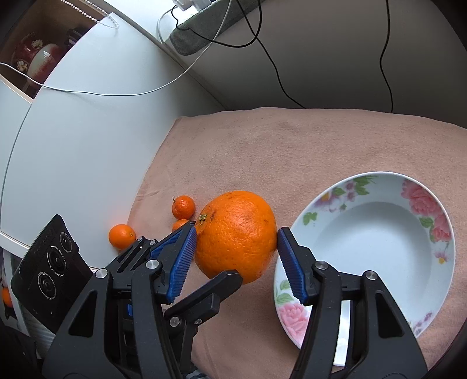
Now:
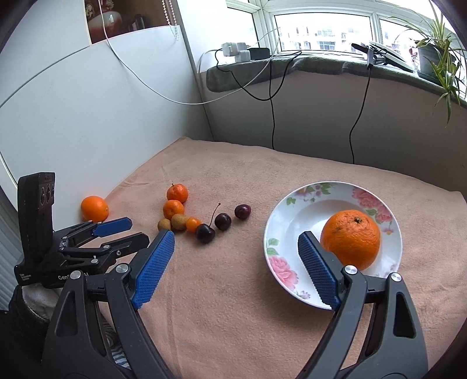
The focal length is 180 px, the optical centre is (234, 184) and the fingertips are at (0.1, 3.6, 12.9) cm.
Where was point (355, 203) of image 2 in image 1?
[406, 205]
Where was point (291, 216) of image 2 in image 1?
[313, 239]
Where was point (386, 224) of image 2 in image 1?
[441, 246]
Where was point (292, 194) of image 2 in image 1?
[311, 206]
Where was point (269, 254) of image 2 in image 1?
[281, 302]
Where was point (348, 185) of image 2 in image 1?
[395, 176]
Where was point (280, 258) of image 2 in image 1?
[295, 304]
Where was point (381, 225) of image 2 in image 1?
[434, 245]
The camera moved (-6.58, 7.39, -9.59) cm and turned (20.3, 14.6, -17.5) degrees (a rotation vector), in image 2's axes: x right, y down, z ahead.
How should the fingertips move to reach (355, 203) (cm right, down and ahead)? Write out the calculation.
In image 1: (406, 205)
Lens distortion: too large to triangulate
Depth by eye ≈ 21.3 cm
Right of the camera ≈ 17.2 cm
Down from the camera ≈ 2.7 cm
From the fingertips = (right, down, depth) − fingertips = (17.2, 2.7, 21.3) − (0.1, 3.6, 12.9) = (17.1, -0.9, 8.4) cm
Between the fingers? no
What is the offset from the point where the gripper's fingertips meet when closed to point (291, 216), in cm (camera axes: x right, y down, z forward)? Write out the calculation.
In image 1: (313, 239)
Lens distortion: noticeable, but triangulation still works here
Without the rotation = (313, 239) rotated by (-20.3, -14.6, 17.5) degrees = (241, 332)
Shift in y = 332 − 216 = 116 px
Pixels from centre = 332 − 184 = 148 px
Depth = (focal length × move down − pixels from centre × move ahead) / shift = (180 × 7.39 − 148 × (-9.59)) / 116 = (1330.2 − (-1419.32)) / 116 = 2749.52 / 116 = 23.7 cm
Right of the camera ≈ 7.9 cm
Down from the camera ≈ 4.5 cm
From the fingertips = (right, down, depth) − fingertips = (7.9, 4.5, 23.7) − (0.1, 3.6, 12.9) = (7.8, 0.9, 10.8) cm
Between the fingers? no
